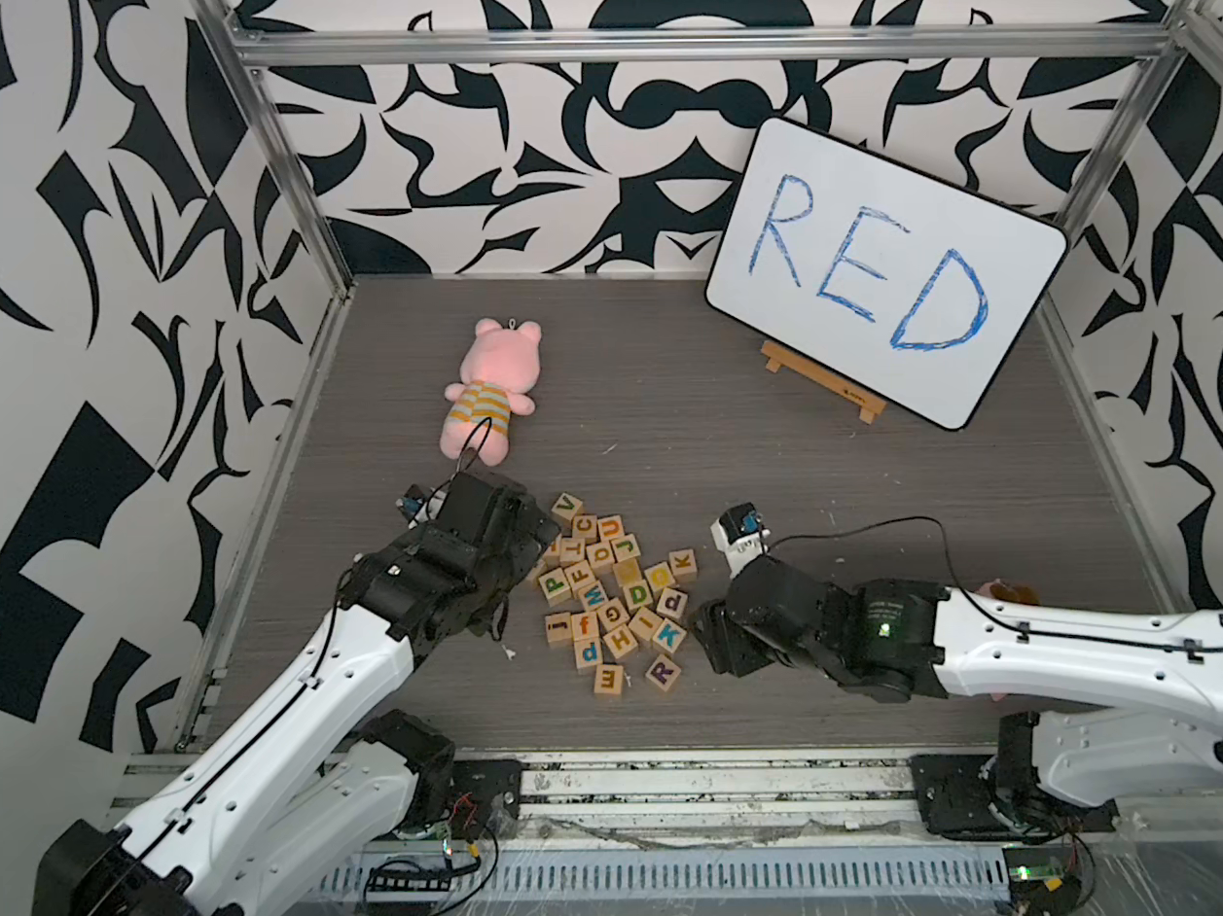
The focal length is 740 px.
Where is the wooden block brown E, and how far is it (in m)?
(608, 679), 0.809 m
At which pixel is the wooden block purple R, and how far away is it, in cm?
(663, 672), 81.1 cm
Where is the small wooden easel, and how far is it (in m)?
(871, 404), 1.019 m
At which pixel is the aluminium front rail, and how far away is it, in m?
(563, 798), 0.769 m
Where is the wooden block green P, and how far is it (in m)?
(555, 585), 0.874 m
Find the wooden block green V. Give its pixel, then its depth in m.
(566, 507), 0.937 m
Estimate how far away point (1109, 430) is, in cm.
110.4
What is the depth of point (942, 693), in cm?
54.1
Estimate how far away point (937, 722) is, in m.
0.81
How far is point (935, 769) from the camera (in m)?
0.77
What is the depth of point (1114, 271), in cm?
108.9
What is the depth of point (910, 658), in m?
0.53
